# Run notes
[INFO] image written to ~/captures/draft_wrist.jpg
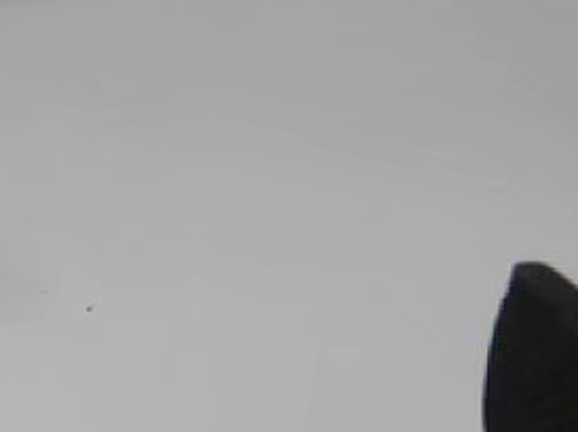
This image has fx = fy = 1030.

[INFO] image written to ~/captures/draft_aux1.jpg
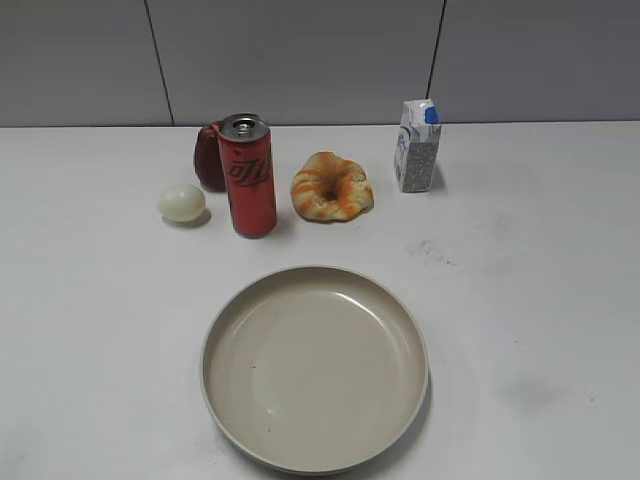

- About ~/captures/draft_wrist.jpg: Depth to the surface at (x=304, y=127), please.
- ~392 millimeters
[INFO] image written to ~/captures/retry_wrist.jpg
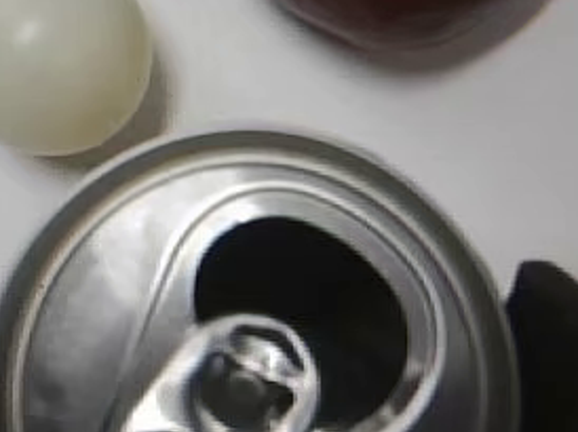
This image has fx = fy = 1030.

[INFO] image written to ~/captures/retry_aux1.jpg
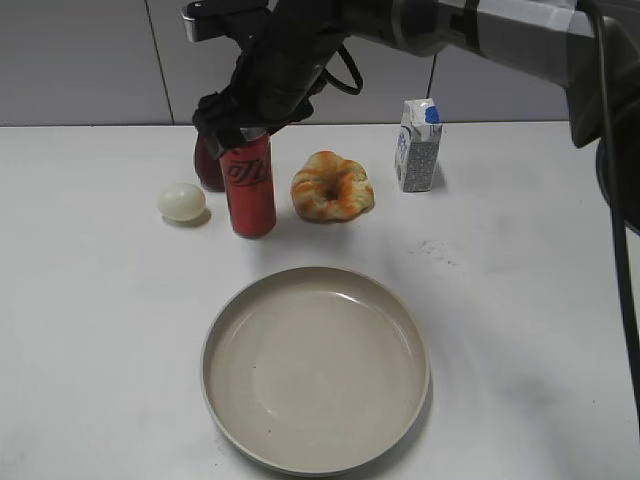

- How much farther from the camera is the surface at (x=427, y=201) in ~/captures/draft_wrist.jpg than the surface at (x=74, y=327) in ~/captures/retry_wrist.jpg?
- 276 millimeters
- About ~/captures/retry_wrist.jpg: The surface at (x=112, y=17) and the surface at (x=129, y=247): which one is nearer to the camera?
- the surface at (x=129, y=247)
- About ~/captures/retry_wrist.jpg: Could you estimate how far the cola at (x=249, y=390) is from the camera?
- ~95 millimeters
